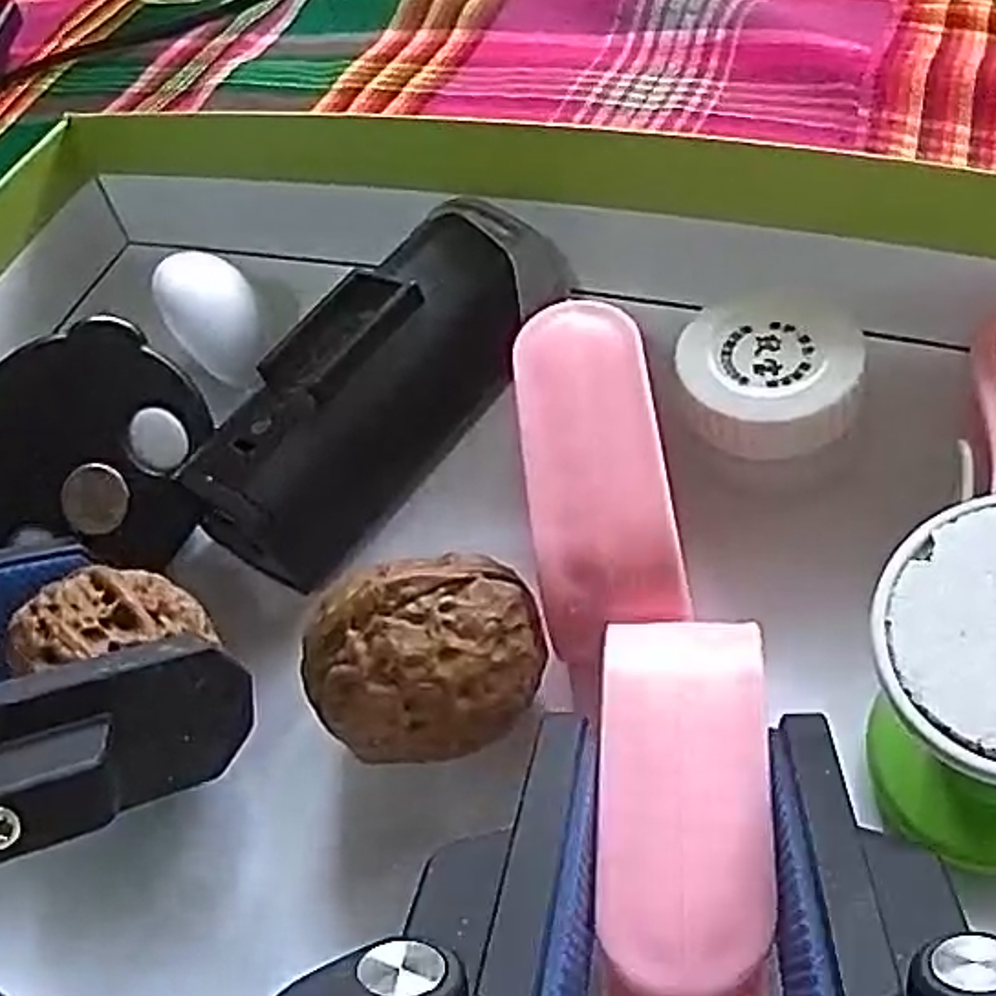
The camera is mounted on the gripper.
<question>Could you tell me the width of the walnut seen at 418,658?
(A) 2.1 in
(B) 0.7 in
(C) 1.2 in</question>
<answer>C</answer>
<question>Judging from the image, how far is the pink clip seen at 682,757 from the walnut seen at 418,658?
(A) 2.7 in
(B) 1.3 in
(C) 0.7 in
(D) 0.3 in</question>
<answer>B</answer>
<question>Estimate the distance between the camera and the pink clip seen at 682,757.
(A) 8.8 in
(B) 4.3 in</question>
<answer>B</answer>
